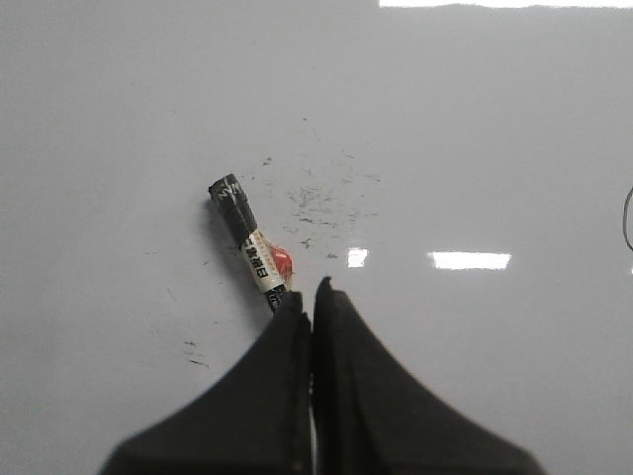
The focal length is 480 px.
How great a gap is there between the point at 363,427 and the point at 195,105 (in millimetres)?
321

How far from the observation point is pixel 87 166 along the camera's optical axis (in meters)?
0.342

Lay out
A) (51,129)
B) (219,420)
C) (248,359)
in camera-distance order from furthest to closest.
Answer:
(51,129)
(248,359)
(219,420)

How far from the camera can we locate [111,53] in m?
0.354

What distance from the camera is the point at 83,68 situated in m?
0.352

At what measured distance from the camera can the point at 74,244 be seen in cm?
33.5

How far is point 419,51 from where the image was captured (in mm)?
361

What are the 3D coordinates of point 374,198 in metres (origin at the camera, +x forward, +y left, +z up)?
(0.345, -0.041, 0.012)

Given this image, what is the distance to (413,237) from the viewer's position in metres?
0.343

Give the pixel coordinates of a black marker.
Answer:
(251, 244)

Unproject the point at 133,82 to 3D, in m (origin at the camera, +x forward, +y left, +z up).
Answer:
(0.352, 0.133, 0.096)

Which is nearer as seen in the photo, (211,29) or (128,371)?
(128,371)

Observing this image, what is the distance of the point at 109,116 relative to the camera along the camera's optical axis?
34.8 cm

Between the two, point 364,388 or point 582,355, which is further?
point 582,355

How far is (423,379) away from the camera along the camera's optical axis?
12.98 inches

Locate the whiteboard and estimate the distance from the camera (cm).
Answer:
(474, 148), 35.2 cm

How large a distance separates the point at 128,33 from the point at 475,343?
0.331 metres

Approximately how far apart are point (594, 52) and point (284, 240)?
26.9 cm

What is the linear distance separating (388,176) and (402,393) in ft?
0.929
